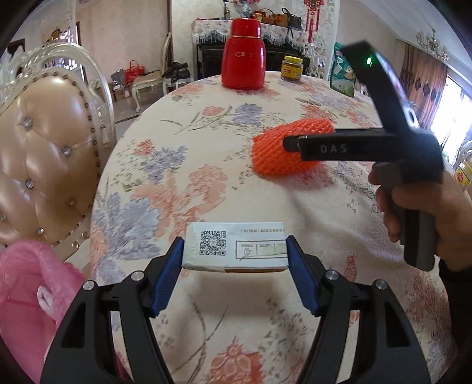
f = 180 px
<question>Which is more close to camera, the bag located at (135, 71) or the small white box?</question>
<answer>The small white box.</answer>
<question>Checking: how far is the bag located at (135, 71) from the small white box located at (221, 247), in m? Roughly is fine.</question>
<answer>3.8 metres.</answer>
